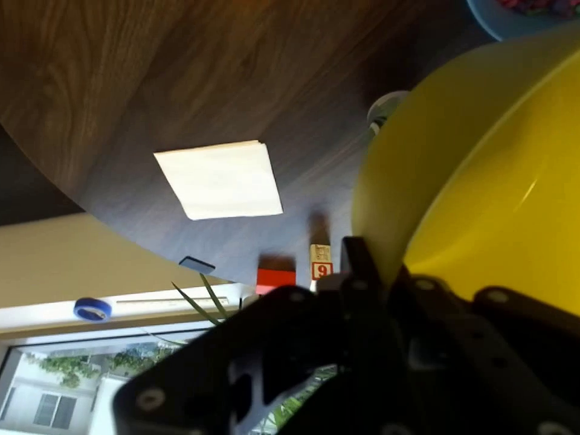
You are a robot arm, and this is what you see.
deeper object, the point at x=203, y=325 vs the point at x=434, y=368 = point at x=203, y=325
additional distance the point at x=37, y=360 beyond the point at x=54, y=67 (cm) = 98.5
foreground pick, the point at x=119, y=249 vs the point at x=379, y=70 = point at x=379, y=70
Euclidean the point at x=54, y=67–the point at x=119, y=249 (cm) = 89.7
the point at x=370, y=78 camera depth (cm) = 41.2
